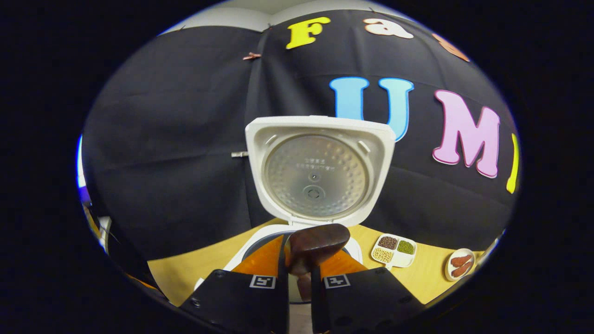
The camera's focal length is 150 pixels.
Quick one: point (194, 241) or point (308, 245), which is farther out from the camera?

point (194, 241)

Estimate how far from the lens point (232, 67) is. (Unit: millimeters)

551 millimetres

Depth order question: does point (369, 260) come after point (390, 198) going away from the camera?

nope

